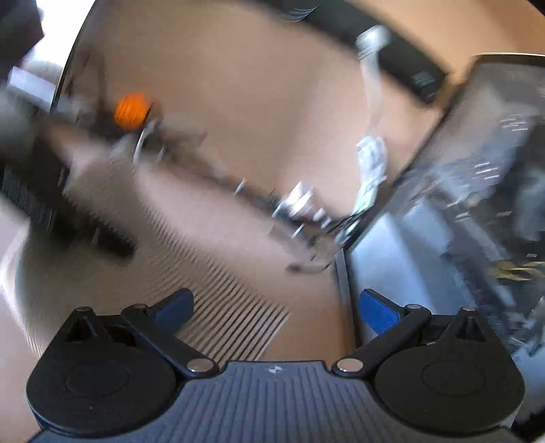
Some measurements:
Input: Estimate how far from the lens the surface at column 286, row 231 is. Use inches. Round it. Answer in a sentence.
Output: The surface at column 286, row 231 appears at a camera distance of 16 in.
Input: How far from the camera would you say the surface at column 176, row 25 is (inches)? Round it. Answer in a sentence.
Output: Relative to the camera, the surface at column 176, row 25 sits at a depth of 11 in.
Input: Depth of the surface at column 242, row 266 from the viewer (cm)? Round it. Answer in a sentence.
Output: The surface at column 242, row 266 is at a depth of 30 cm.
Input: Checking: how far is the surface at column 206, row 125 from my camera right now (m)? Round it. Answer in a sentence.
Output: The camera is separated from the surface at column 206, row 125 by 0.38 m.
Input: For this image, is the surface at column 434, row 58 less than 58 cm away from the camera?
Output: Yes.
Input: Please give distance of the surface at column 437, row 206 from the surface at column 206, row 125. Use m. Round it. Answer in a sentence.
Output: The 3D distance between the surface at column 437, row 206 and the surface at column 206, row 125 comes to 0.38 m.
